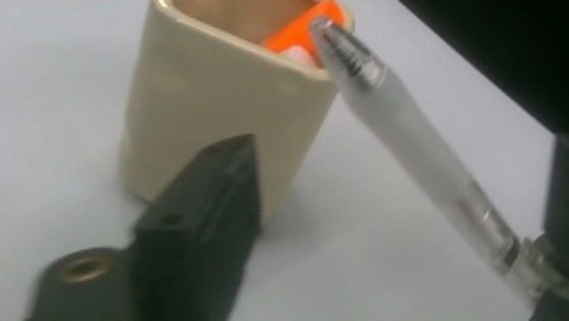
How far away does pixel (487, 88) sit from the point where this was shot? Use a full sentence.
Relative to the camera, pixel (487, 88) sits at a depth of 501 millimetres.
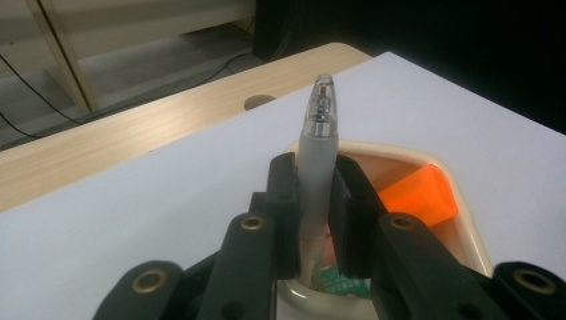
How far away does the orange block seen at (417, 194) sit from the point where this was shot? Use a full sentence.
Relative to the camera, the orange block seen at (417, 194) sits at a depth of 122 millimetres.
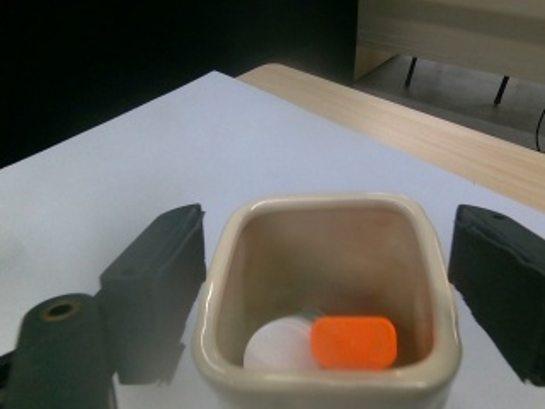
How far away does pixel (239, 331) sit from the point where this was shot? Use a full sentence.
Relative to the camera, pixel (239, 331) sits at a depth of 150 millimetres.
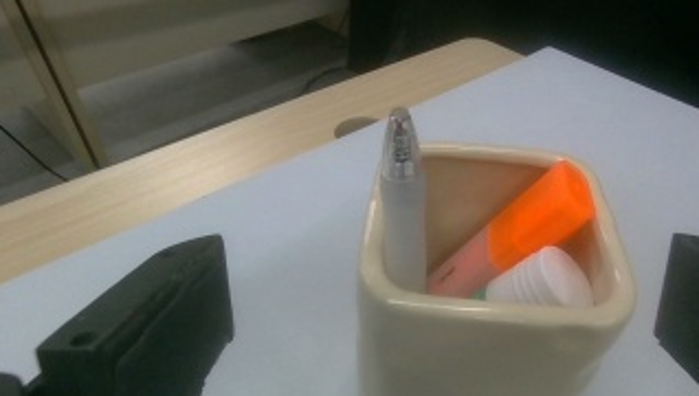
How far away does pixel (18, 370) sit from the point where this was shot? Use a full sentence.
Relative to the camera, pixel (18, 370) sits at a depth of 233 millimetres.
